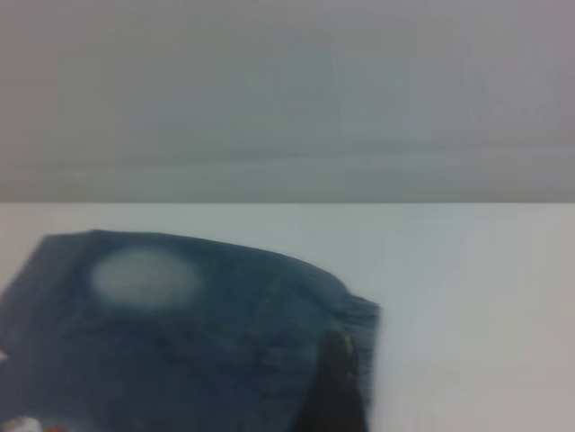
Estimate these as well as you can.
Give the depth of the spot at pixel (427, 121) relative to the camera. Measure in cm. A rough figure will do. Somewhere near 80 cm.
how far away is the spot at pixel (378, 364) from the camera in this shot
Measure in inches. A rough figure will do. It's roughly 23 in from the lens.
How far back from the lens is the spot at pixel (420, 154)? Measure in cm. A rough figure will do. Its depth is about 83 cm.
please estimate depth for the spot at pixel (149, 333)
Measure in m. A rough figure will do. It's roughly 0.64 m from the lens.
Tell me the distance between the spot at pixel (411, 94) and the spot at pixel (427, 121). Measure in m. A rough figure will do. Roughly 0.05 m.
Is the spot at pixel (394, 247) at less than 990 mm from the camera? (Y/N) Y.
